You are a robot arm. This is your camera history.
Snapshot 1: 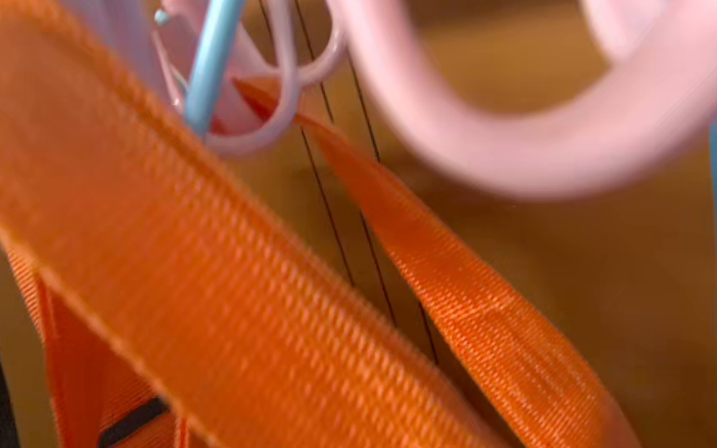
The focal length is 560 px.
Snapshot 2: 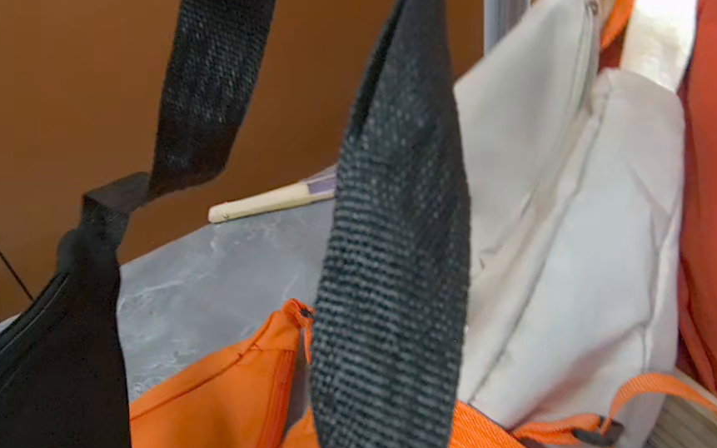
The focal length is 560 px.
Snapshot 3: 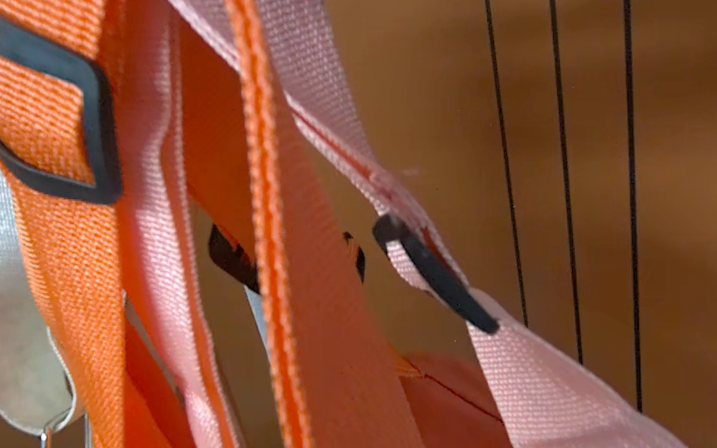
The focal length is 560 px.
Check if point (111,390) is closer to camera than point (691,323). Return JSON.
{"value": true}

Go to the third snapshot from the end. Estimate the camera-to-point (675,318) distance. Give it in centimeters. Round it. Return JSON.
{"value_cm": 27}

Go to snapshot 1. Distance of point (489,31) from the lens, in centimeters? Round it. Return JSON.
{"value_cm": 29}

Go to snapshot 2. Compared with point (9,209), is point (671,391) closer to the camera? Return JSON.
{"value": true}

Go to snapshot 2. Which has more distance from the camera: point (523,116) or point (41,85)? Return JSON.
{"value": "point (41,85)"}

